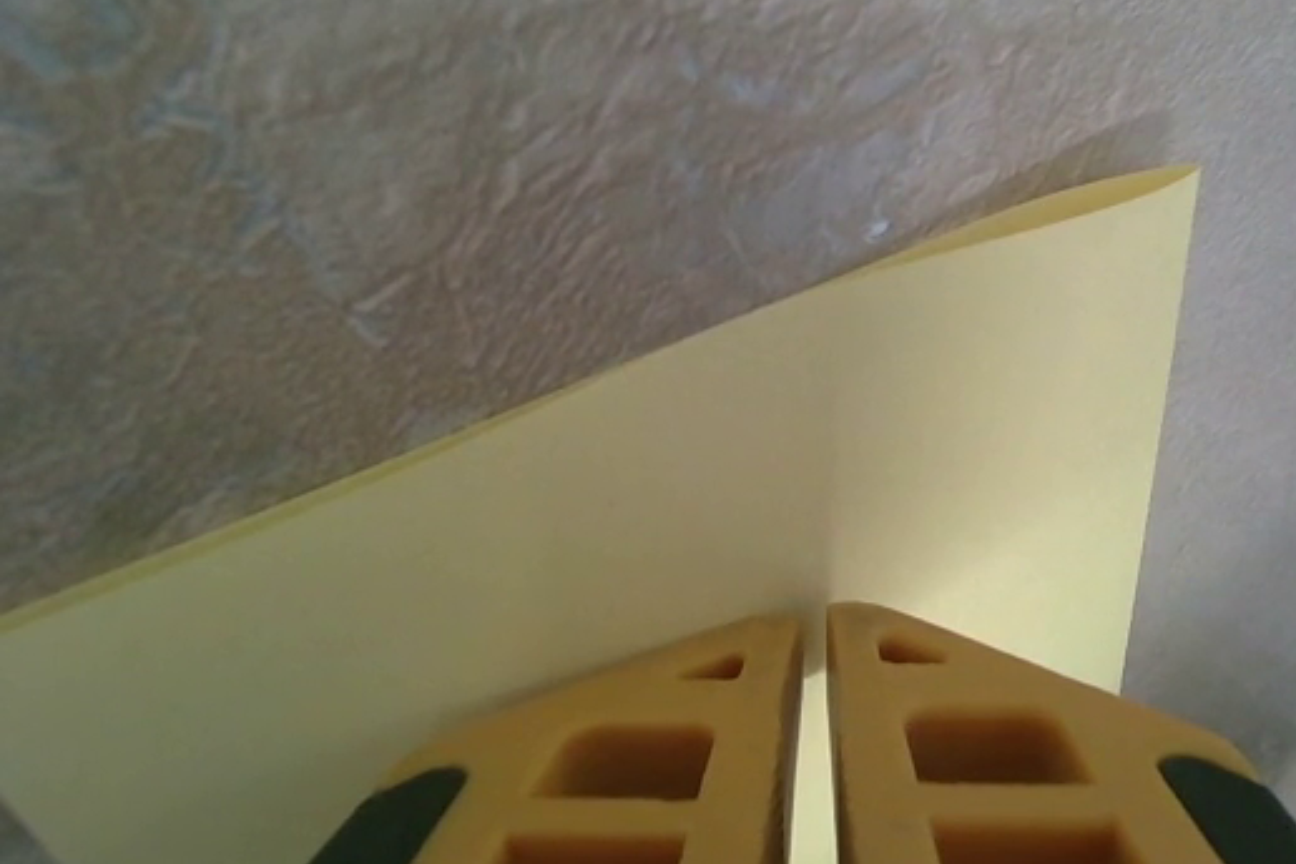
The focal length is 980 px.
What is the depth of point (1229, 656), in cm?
15.5
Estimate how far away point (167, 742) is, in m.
0.062
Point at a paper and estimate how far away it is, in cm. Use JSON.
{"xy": [918, 435], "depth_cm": 8.9}
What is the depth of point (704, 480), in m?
0.077
